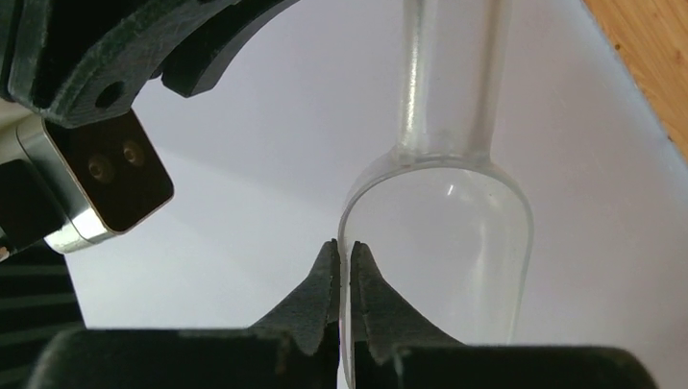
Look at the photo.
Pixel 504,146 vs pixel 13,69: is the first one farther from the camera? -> Yep.
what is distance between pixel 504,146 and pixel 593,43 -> Roughly 20.4 cm.
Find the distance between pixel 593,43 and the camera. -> Somewhere near 61.6 cm.
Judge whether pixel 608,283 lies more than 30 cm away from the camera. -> Yep.
